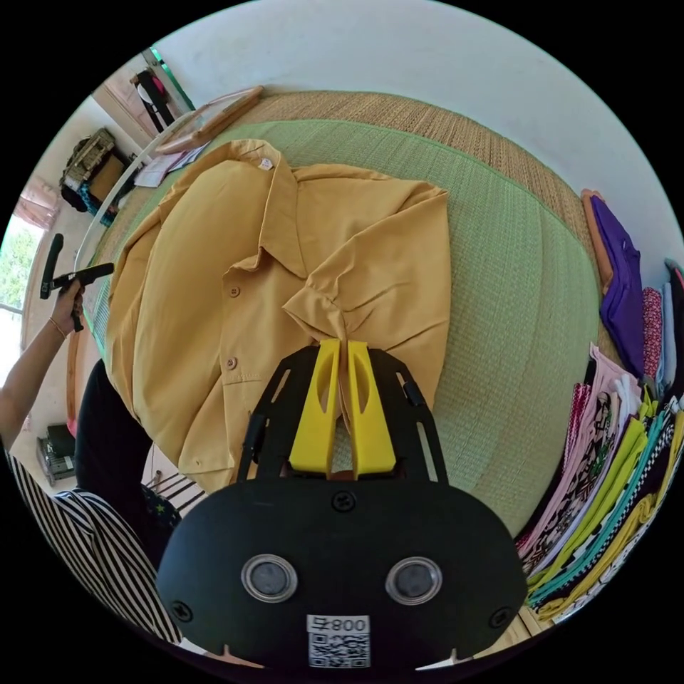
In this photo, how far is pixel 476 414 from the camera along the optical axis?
7.33 inches

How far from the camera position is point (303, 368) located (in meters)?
0.095

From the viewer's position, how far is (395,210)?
7.55 inches

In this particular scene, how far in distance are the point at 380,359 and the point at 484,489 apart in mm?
242

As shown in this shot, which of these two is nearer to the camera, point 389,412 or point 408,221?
point 389,412

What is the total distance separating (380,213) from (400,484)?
243mm

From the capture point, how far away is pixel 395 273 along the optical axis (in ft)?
0.610

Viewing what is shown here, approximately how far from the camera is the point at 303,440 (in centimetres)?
6.5

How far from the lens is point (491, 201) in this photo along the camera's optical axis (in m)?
0.205

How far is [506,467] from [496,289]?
0.223 m

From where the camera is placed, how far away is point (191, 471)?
0.175 m

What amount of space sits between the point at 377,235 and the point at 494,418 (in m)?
0.241

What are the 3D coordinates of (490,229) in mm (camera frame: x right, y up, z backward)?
(201, 164, -203)

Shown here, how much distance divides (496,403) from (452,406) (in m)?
0.059

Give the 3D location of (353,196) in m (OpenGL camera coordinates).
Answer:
(0.011, 0.191, -0.208)

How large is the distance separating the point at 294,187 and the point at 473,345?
296mm

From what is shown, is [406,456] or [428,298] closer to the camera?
[406,456]

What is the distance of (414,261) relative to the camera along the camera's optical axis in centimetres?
18.8

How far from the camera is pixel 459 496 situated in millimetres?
43

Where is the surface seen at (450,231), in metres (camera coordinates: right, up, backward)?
(0.132, 0.147, -0.205)

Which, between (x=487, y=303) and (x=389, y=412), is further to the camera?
(x=487, y=303)
